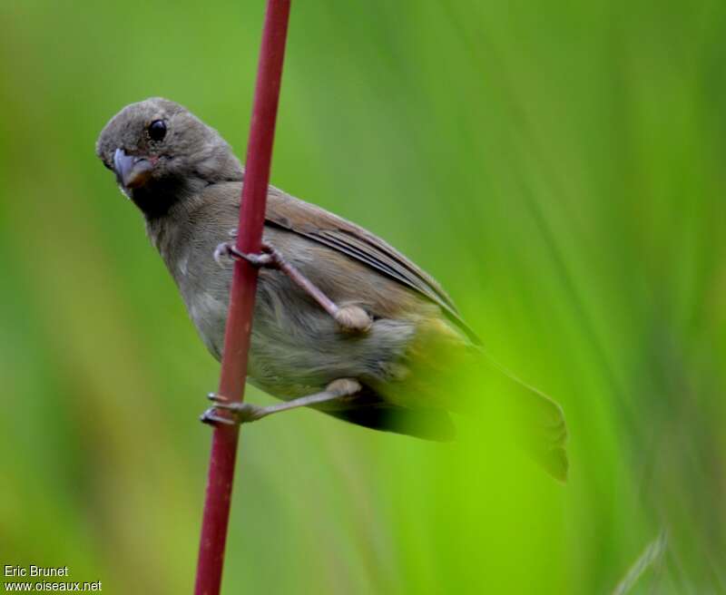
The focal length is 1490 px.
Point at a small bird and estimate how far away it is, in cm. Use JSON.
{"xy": [307, 294], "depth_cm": 25.3}
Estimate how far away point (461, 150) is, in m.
0.129
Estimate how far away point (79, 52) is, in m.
0.209
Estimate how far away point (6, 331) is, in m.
0.193
